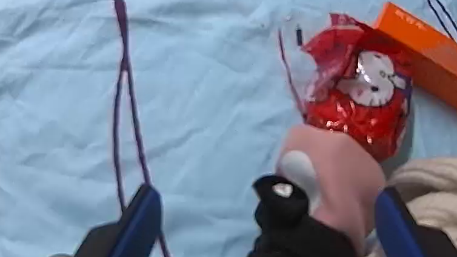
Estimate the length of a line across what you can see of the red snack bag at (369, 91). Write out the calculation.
Physical size ≈ 4.7 cm
Edges: (315, 63), (408, 111)
Size in pixels = √((408 - 315)² + (111 - 63)²) = 105 px
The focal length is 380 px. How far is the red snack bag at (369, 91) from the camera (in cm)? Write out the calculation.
Depth = focal length · physical size / size in pixels = 380 · 4.7 / 105 = 17.0 cm
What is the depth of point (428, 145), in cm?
18.2
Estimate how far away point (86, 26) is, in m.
0.178
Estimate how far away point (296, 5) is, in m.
0.208
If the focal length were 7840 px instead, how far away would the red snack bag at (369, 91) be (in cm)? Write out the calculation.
Depth = focal length · physical size / size in pixels = 7840 · 4.7 / 105 = 350.9 cm
